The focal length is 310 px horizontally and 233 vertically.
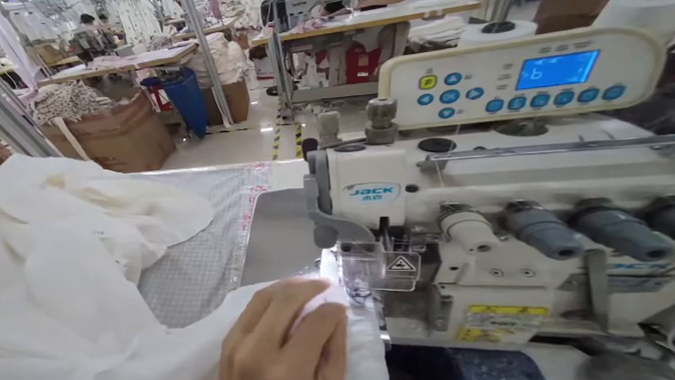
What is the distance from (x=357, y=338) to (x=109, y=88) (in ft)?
7.20

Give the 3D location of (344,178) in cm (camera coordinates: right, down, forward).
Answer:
(0.2, -0.9, 20.9)

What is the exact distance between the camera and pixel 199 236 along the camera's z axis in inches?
17.43

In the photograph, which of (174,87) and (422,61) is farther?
(174,87)

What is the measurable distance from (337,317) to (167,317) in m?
0.24

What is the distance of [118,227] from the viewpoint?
355 millimetres

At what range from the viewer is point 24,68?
2303 millimetres

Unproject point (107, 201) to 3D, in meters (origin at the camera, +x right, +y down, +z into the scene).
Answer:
(-0.348, 0.022, 0.405)

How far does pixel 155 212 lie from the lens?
1.477 ft

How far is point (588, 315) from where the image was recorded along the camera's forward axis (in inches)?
13.13

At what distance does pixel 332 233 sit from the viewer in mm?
222

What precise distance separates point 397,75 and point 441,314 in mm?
229

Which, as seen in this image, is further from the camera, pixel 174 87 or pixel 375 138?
pixel 174 87

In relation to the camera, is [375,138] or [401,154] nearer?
[401,154]

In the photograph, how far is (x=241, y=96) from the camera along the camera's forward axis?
2.49 metres

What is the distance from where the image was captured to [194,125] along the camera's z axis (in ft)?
6.60

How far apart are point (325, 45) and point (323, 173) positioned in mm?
2185

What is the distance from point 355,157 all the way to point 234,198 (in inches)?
14.67

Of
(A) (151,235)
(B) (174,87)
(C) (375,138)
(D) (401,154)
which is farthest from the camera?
(B) (174,87)

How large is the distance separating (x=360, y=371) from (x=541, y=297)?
0.471 ft

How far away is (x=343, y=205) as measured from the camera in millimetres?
218

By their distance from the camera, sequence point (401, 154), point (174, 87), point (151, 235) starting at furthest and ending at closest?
point (174, 87) > point (151, 235) > point (401, 154)

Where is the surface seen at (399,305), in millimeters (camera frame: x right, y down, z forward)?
(47, 126, 285)
